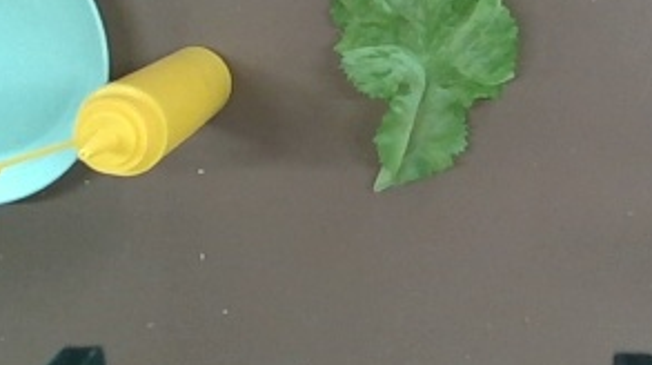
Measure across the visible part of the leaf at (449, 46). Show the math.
True size ≈ 11.1 cm
Opposite edges: (348, 75), (517, 28)
Size in the image = √((517 - 348)² + (75 - 28)²) = 175 px
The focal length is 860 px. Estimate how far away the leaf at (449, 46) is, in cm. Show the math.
Depth = focal length × true size / size in the image = 860 × 11.1 / 175 = 54.5 cm
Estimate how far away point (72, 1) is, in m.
0.556
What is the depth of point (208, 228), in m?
0.589
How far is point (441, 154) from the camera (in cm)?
56.6
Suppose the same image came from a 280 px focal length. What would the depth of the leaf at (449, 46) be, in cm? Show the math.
Depth = focal length × true size / size in the image = 280 × 11.1 / 175 = 17.8 cm
